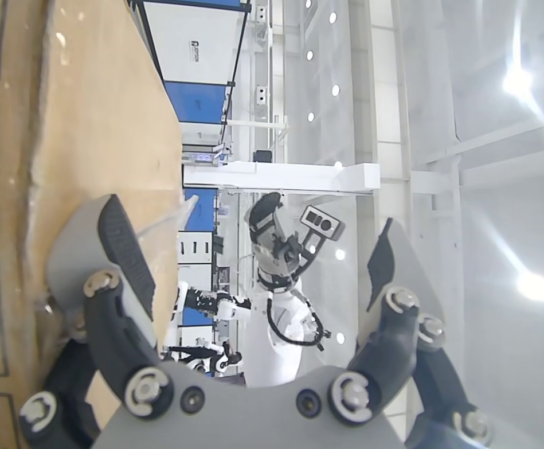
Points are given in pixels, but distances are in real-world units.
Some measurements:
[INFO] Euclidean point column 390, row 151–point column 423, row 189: 92 centimetres
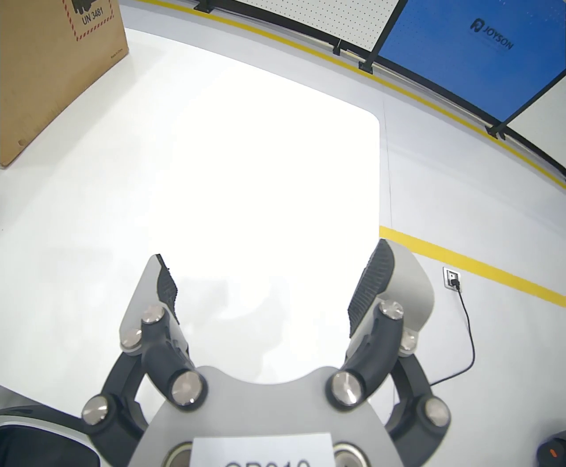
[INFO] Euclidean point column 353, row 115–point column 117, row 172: 43 centimetres
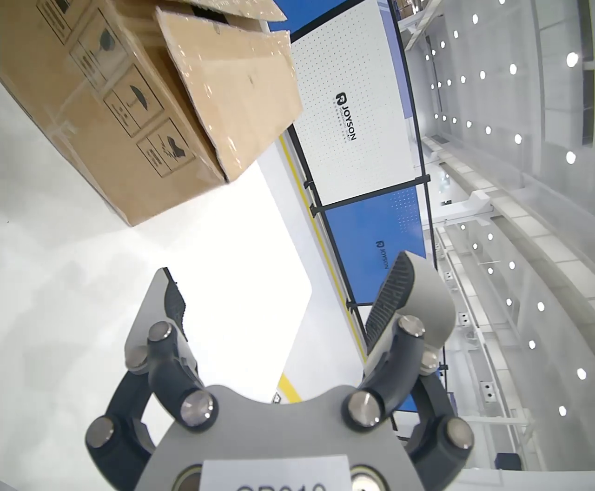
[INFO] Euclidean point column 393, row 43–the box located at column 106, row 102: 228 centimetres
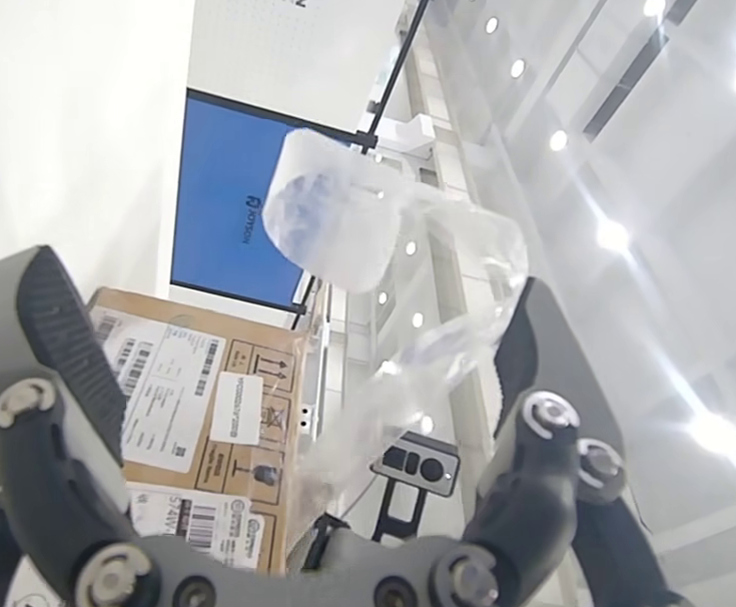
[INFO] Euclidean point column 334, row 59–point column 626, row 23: 447 centimetres
